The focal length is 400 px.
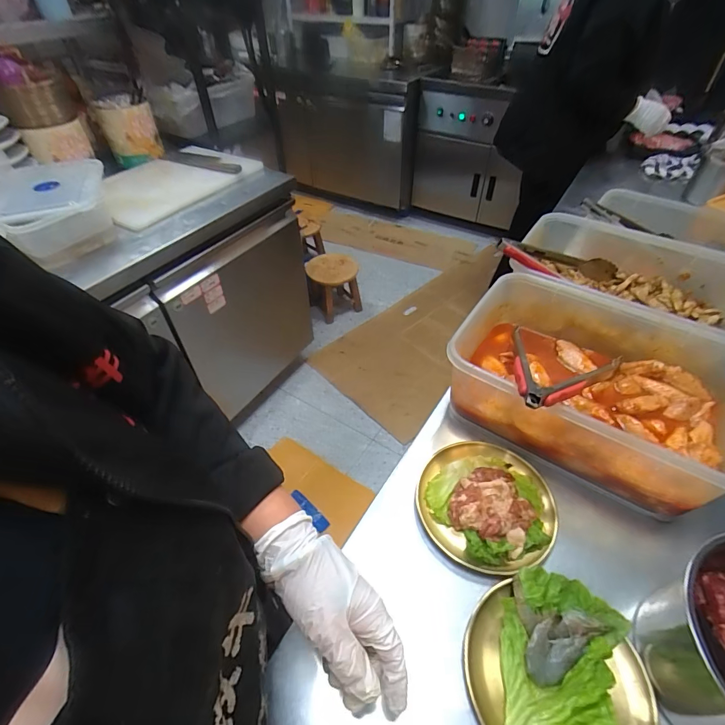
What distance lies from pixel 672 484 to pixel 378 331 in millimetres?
1486

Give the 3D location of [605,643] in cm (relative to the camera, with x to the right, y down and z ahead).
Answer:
(23.9, 27.6, 39.2)

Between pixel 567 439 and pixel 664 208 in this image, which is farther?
pixel 664 208

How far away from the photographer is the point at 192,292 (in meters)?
1.06

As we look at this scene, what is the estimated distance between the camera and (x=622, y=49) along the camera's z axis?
114.1cm

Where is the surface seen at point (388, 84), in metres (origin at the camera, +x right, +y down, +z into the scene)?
(0.118, -1.253, 1.802)

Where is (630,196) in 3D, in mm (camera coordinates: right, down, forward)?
(570, -354, 850)

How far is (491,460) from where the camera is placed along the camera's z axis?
531 millimetres

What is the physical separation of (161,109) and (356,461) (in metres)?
1.38

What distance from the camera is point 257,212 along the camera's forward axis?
1153 mm

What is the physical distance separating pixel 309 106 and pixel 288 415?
5.399ft

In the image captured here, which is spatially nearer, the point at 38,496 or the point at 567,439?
the point at 38,496

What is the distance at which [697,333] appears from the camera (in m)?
0.55

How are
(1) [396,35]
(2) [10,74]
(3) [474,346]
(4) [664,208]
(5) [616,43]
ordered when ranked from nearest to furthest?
(3) [474,346] < (4) [664,208] < (2) [10,74] < (5) [616,43] < (1) [396,35]

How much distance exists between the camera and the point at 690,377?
0.56 metres

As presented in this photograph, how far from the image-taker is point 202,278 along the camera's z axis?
1069 millimetres

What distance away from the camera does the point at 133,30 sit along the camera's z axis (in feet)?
4.57

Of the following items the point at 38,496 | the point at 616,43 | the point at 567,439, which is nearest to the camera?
the point at 38,496

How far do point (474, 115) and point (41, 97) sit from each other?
1564 millimetres

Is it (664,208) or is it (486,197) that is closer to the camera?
(664,208)

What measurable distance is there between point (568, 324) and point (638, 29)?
1.05 meters

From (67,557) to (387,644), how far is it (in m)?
0.24

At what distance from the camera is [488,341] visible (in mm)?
655
